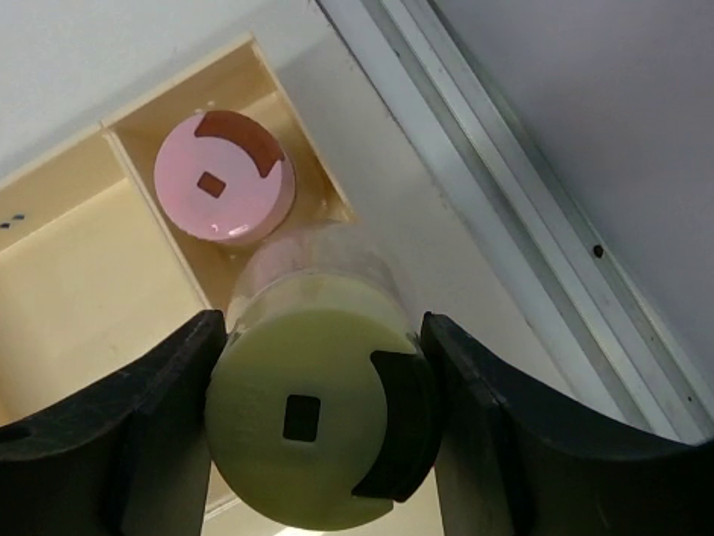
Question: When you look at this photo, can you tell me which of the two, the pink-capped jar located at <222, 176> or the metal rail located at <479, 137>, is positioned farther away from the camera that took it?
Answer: When the pink-capped jar located at <222, 176> and the metal rail located at <479, 137> are compared by camera distance, the farther is the metal rail.

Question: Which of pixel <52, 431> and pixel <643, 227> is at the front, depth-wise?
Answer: Of the two, pixel <52, 431> and pixel <643, 227>, the one nearest the camera is pixel <52, 431>.

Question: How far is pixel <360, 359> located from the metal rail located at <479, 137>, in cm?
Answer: Pixel <360, 359> and the metal rail located at <479, 137> are 26.1 cm apart.

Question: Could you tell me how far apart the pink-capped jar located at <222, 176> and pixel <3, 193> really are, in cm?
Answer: Between the pink-capped jar located at <222, 176> and pixel <3, 193>, the distance is 11.8 cm.

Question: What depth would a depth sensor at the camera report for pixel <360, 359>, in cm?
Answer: The distance from the camera to pixel <360, 359> comes out to 10.6 cm.

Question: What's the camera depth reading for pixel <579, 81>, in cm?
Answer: The estimated depth of pixel <579, 81> from the camera is 27.2 cm.

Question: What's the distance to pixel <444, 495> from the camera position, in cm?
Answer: Pixel <444, 495> lies at roughly 12.2 cm from the camera.

